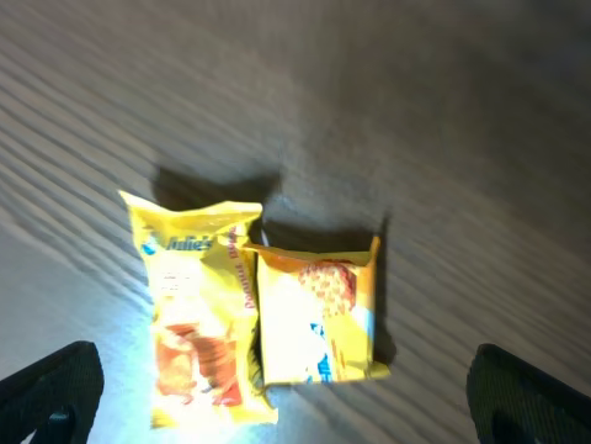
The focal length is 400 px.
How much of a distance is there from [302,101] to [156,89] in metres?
0.072

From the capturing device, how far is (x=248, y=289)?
0.604 ft

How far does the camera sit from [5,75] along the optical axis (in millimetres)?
199

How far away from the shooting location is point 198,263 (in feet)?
0.568

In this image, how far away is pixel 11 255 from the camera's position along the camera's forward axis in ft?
0.707

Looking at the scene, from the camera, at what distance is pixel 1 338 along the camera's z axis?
0.737 feet

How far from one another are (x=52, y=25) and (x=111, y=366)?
0.598ft

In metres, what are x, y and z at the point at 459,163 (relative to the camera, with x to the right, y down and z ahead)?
(0.076, -0.027, 0.187)

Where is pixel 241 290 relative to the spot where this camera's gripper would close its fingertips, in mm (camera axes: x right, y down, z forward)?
(-20, -3, 88)

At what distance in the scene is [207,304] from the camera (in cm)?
18.0

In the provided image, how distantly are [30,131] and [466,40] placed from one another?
21.8 centimetres

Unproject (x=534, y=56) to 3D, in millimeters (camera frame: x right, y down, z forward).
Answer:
(105, -72, 177)

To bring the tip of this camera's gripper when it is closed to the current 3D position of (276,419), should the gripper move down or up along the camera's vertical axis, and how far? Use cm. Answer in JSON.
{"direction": "down", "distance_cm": 6.4}

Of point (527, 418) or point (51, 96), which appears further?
point (51, 96)

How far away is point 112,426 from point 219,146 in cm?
17.4

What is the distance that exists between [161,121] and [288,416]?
0.168 m

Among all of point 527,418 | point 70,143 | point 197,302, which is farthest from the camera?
point 70,143

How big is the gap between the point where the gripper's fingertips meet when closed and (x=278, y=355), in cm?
9.4

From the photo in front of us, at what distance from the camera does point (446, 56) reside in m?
0.180

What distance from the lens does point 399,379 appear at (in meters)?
0.207

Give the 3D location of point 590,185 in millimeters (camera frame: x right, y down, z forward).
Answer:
(133, -16, 184)

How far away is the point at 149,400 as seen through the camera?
222mm

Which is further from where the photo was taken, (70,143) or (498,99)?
(70,143)

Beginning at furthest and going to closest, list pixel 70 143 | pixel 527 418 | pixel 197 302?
1. pixel 70 143
2. pixel 197 302
3. pixel 527 418

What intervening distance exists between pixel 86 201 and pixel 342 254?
13.6 cm

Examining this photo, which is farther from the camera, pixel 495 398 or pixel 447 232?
pixel 447 232

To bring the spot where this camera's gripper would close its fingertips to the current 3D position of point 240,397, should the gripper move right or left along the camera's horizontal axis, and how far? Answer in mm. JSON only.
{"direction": "left", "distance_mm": 22}
